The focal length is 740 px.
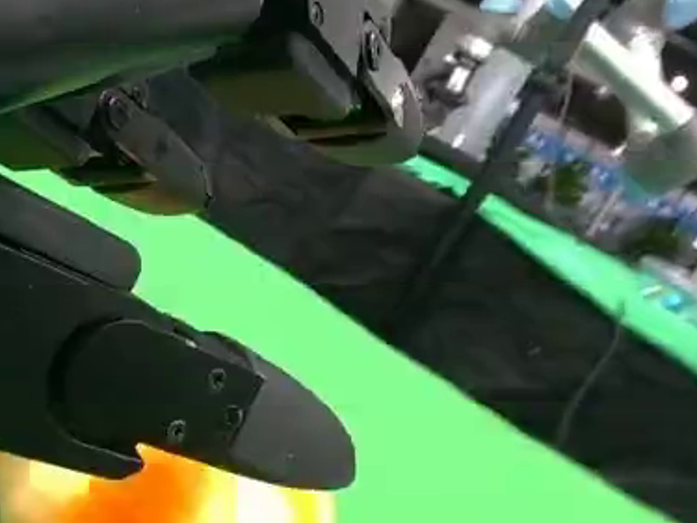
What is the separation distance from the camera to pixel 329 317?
0.55 metres

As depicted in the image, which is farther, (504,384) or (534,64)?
(534,64)

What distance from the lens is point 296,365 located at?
0.42m

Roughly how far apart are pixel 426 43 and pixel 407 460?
212.39 inches

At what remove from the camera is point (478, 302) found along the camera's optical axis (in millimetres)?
949

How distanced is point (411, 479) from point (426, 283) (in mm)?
601

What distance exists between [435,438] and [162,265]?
7.70 inches

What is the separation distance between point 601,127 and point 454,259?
4293mm

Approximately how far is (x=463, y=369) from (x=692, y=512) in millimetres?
316

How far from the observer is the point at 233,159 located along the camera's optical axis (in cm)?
98.8

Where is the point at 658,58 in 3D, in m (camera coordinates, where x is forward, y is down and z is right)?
(1.785, -0.484, 0.733)

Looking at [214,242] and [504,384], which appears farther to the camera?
[504,384]

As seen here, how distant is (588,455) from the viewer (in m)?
0.95

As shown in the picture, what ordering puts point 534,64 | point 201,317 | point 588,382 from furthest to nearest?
point 534,64, point 588,382, point 201,317

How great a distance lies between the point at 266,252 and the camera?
3.285 feet

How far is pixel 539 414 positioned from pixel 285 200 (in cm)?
42.5

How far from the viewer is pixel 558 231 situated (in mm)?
1203

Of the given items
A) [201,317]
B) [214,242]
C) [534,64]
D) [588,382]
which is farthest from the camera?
[534,64]

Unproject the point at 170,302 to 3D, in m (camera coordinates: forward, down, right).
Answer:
(0.405, 0.023, -0.100)

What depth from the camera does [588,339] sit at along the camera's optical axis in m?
0.93

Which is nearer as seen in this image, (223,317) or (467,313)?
(223,317)

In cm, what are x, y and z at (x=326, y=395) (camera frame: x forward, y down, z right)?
(40.4, 7.3, -1.3)

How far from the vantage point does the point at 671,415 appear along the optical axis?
924 millimetres
